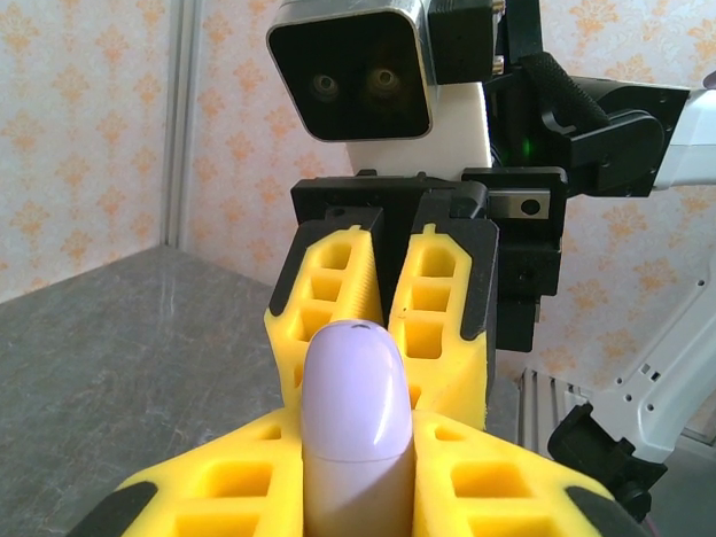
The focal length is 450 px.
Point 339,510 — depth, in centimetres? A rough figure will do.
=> ~7 centimetres
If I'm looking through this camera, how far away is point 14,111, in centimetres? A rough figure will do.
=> ~57 centimetres
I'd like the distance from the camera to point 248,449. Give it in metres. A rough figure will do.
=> ~0.07 metres
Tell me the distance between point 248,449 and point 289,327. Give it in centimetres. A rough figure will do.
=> ~6 centimetres
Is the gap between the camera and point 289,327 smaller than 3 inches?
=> no
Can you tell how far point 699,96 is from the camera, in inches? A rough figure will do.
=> ~9 inches
